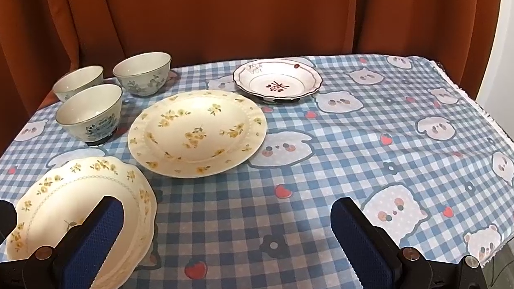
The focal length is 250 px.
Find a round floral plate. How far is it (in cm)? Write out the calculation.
Position in the image: (197, 134)
Endpoints: (128, 145), (266, 122)
Size in pixels = sqrt((266 - 128)^2 + (145 - 122)^2) = 140 px
True size ≈ 20.0 cm
Depth = focal length * true size / size in pixels = 250 * 20.0 / 140 = 35.7 cm
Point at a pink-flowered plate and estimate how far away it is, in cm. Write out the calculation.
Position in the image: (272, 80)
Endpoints: (234, 80), (322, 80)
Size in pixels = 322 - 234 = 88 px
True size ≈ 17.3 cm
Depth = focal length * true size / size in pixels = 250 * 17.3 / 88 = 49.1 cm
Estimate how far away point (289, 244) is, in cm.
24.4
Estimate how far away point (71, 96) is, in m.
0.434
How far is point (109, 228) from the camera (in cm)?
9.2
